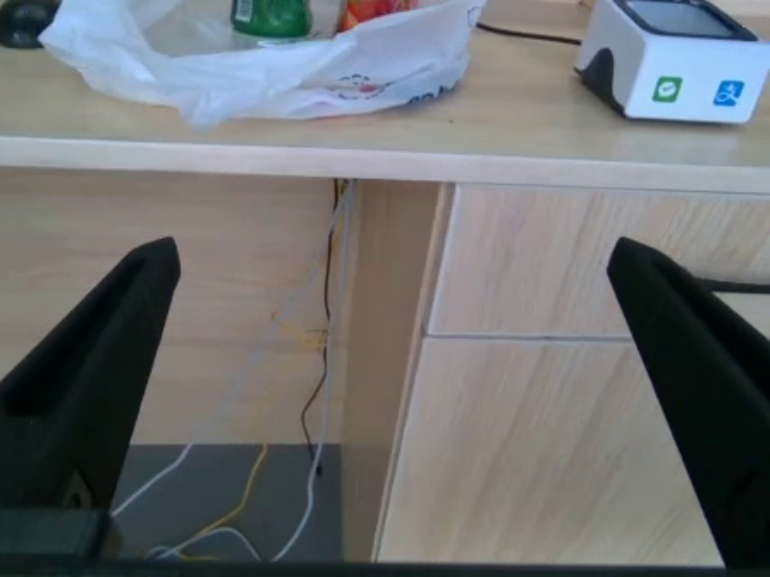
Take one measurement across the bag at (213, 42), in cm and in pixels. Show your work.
Real size ≈ 28.7 cm
Opposite edges: (43, 42), (466, 42)
Size in pixels = 466 - 43 = 423 px
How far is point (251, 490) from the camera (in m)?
1.172
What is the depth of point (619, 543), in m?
0.680
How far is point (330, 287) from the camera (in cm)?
96.5
